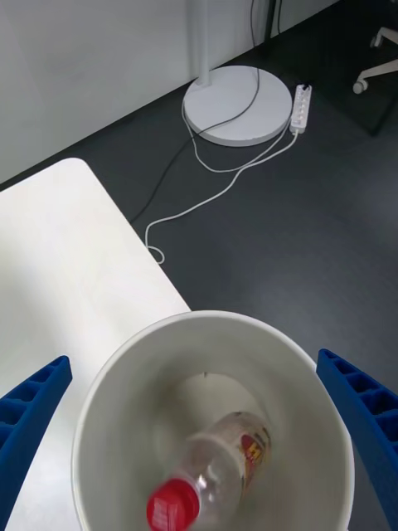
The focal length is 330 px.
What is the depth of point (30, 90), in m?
1.373
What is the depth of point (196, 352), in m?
0.370
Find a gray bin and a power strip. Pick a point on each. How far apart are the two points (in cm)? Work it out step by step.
Gray bin: at (107, 416), depth ≈ 29.0 cm
Power strip: at (300, 107), depth ≈ 167.8 cm
Gap in the image plane ≈ 115.0 cm
Depth gap = 167.8 - 29.0 = 138.8 cm
Distance = √(gap in the image plane² + depth gap²) = √(115.0² + 138.8²) = 180.3 cm
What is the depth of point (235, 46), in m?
1.863
